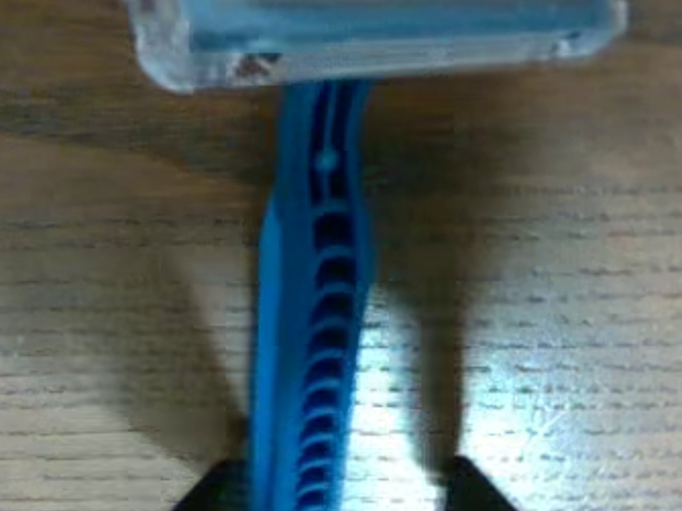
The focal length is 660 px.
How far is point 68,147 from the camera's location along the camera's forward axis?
0.239ft

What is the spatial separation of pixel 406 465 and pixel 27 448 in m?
0.055

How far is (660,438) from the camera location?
97 mm

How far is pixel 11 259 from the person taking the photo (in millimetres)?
79

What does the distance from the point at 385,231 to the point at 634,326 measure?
0.036 meters

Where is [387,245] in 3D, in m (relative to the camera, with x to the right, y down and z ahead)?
(0.006, -0.001, 0.080)

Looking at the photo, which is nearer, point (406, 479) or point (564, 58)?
point (564, 58)

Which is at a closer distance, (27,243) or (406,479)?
(27,243)

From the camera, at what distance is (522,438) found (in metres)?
0.096

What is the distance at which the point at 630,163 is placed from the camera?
7.6 centimetres

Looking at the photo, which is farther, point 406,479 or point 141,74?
point 406,479

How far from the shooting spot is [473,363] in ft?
0.292

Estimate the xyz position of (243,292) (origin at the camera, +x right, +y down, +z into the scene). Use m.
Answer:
(-0.012, 0.005, 0.083)

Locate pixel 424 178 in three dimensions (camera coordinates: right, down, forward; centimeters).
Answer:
(0.9, -0.9, 7.6)

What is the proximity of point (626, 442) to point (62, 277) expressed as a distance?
82mm

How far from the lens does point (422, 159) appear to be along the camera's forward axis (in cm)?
7.5

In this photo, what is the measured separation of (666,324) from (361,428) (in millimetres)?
43

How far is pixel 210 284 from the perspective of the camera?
0.082 metres

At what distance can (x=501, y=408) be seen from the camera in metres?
0.093
